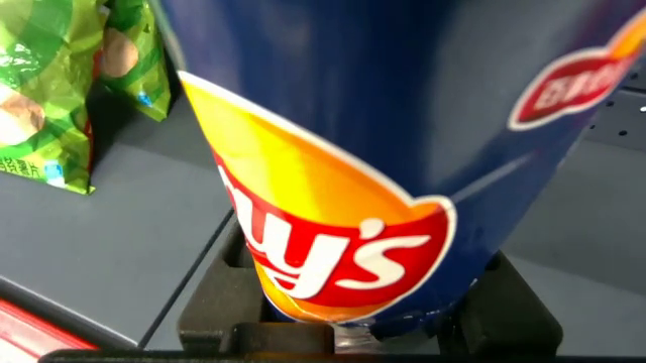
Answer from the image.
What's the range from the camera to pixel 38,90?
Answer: 0.240 m.
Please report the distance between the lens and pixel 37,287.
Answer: 0.218 m.
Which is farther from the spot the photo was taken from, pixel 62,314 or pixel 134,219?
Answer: Pixel 134,219.
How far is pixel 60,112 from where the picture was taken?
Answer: 0.254 m.
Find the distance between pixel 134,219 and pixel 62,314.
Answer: 0.077 m.
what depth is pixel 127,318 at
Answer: 0.208 m.
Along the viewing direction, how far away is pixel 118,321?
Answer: 0.207 m.
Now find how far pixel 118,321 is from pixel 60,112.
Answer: 0.170 m.
